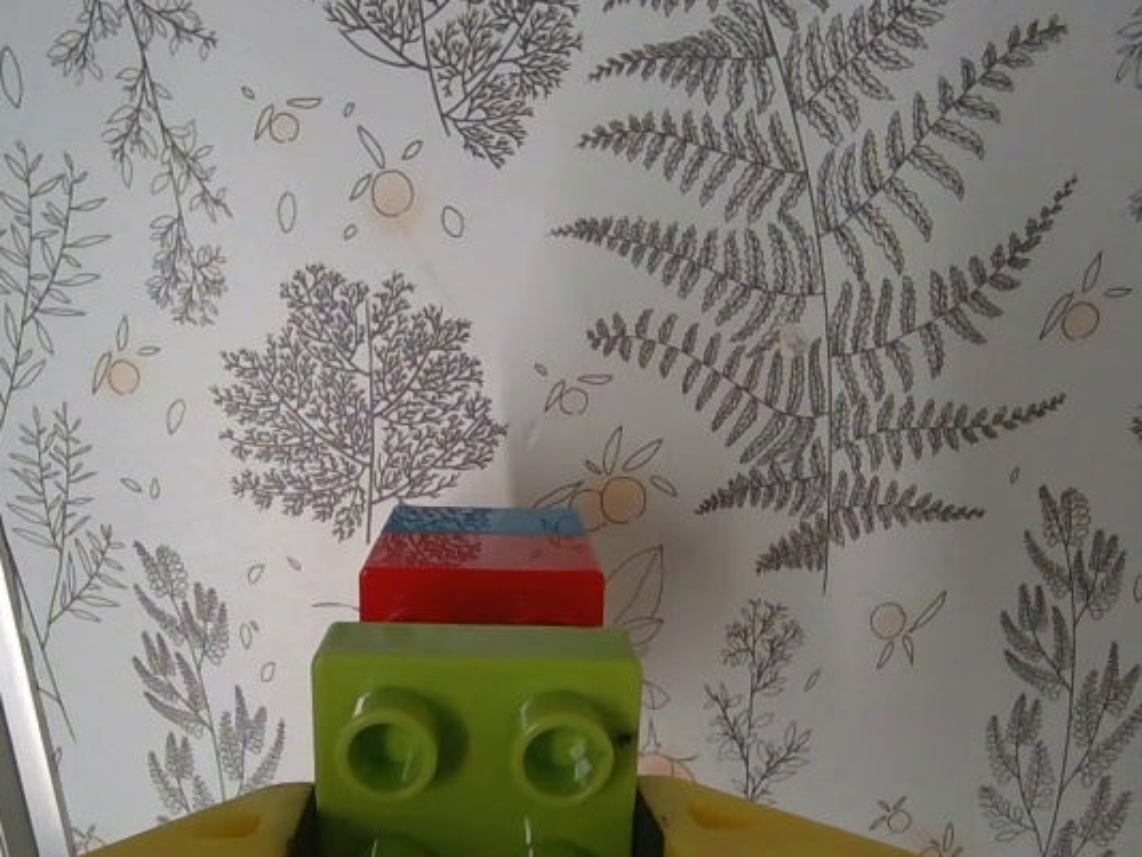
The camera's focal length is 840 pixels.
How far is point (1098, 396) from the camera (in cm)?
17.3
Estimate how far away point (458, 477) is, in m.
0.187
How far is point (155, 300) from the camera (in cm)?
18.2
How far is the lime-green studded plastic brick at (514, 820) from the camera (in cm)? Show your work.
True size ≈ 3.2 cm
Endpoints: (321, 820), (629, 820)
Size in the image = 629 - 321 = 308 px
Distance from the camera = focal length · true size / size in the image = 840 · 3.2 / 308 = 8.7 cm
